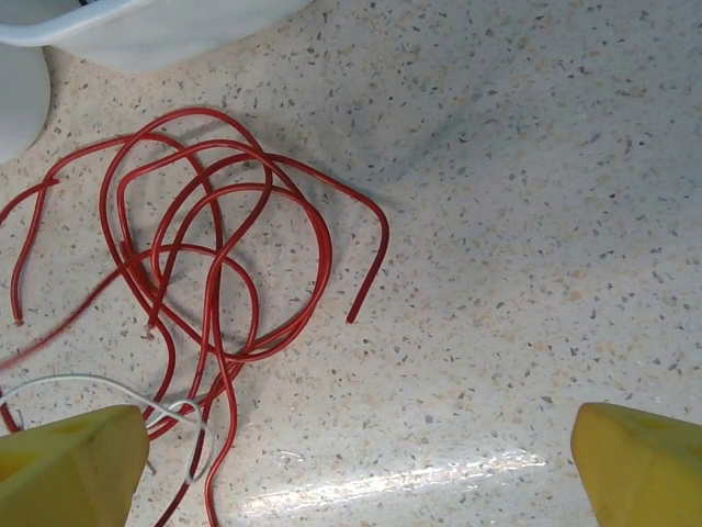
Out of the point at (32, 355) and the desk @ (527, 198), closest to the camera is the desk @ (527, 198).
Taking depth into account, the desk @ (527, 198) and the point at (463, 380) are 8.2cm apart.
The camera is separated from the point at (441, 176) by 18.4cm.
